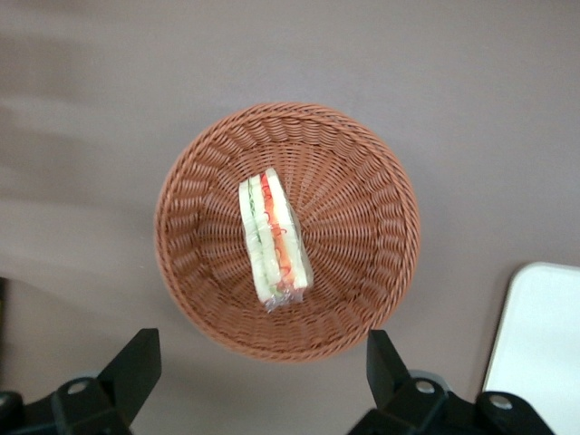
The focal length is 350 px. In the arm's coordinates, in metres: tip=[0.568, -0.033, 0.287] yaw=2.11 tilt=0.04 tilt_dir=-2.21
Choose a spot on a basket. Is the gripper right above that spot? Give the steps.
Basket: pixel (362, 198)
Going straight down, the gripper lands at: (281, 256)
Gap right in the picture ≈ 0.093 m
Gap up in the picture ≈ 0.047 m
Picture right, in the arm's axes = (cos(yaw), sin(yaw)) = (cos(2.11), sin(2.11)) = (-0.513, 0.858)
Picture up, in the arm's axes = (-sin(yaw), cos(yaw)) = (-0.858, -0.513)
Move = gap right * picture right + gap up * picture up = 0.093 * (-0.513, 0.858) + 0.047 * (-0.858, -0.513) = (-0.088, 0.056) m
Target = tip + move = (0.568, -0.033) + (-0.088, 0.056) = (0.480, 0.023) m
Distance to move = sqrt((-0.088)^2 + 0.056^2) = 0.104 m
Lined up (within 0.02 m)? 0.104 >= 0.02, so no
